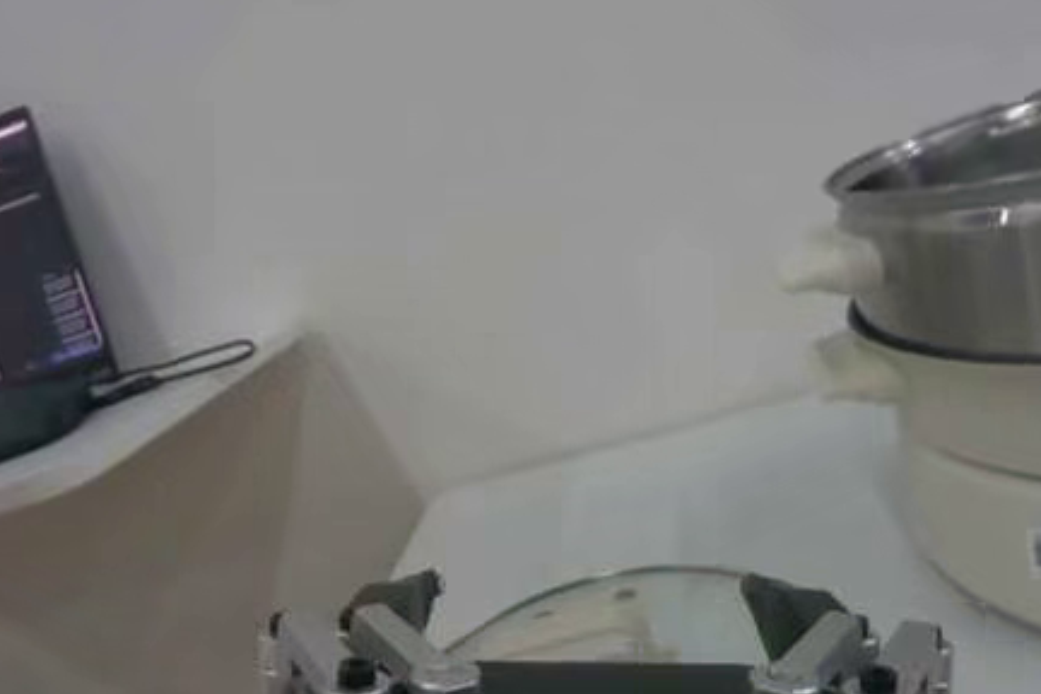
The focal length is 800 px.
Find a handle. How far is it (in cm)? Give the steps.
Location: (837, 266)
Opposite edges: (787, 258), (883, 263)
Apparent size = √((883 − 787)² + (263 − 258)²) = 96 px
Real size ≈ 4.5 cm
Depth = focal length × real size / apparent size = 800 × 4.5 / 96 = 37.5 cm
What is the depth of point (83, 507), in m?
0.828
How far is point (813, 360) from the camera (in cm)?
45.1
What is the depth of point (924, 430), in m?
0.387
